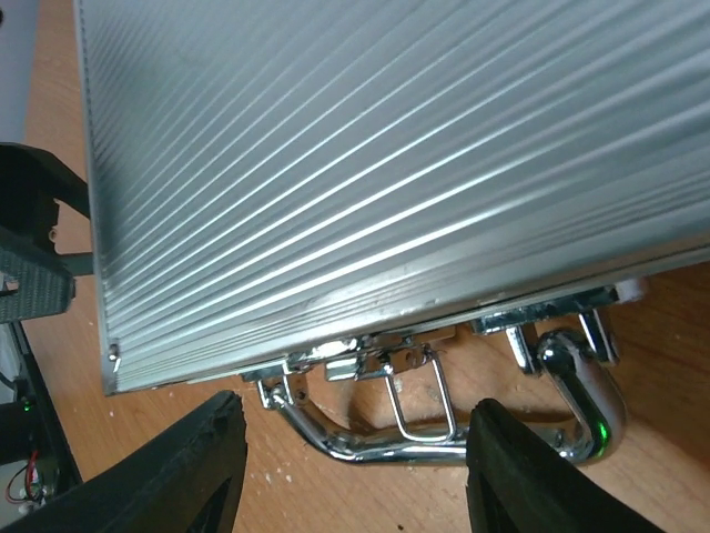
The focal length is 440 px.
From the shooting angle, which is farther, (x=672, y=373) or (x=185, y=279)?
(x=185, y=279)

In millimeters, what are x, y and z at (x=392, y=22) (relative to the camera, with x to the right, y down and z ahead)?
(7, -43, 76)

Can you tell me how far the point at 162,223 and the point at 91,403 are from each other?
32.1 cm

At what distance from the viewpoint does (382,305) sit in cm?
7.3

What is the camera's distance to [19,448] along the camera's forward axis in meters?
0.44

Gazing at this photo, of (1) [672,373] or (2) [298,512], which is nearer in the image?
(1) [672,373]

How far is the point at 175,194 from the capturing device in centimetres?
12.7

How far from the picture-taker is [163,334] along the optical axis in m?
0.13

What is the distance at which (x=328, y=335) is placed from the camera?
81 millimetres

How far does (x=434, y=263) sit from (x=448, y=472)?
9.5 cm

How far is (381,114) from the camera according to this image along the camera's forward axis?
7.7 centimetres

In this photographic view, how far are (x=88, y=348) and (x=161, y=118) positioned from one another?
32.1cm

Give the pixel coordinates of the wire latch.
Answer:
[419,389]

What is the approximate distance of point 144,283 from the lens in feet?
0.46

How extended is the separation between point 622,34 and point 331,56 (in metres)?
0.05

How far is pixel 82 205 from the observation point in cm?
20.8

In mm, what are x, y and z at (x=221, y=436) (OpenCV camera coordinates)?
(-24, 31, 78)

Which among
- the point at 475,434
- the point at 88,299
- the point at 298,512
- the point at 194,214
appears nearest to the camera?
the point at 475,434

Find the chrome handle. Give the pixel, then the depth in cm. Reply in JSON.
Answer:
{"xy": [577, 389], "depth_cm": 8.7}
